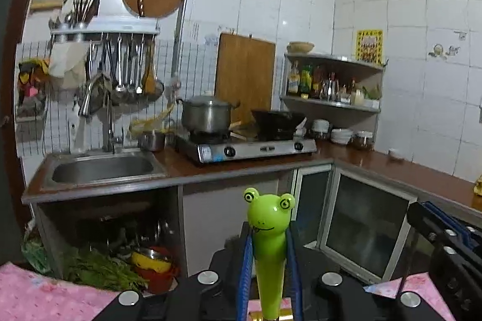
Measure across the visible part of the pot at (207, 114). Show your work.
Physical size ≈ 17.4 cm
Edge pixels: (204, 132), (209, 95)
Apparent size = sqrt((209 - 204)^2 + (132 - 95)^2) = 37 px
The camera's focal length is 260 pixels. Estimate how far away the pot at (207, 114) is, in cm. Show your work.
Distance = focal length * physical size / apparent size = 260 * 17.4 / 37 = 122.3 cm
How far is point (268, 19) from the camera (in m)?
1.592
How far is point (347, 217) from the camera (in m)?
1.470
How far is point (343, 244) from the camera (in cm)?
150.6
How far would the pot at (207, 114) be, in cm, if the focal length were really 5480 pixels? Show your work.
Distance = focal length * physical size / apparent size = 5480 * 17.4 / 37 = 2577.1 cm
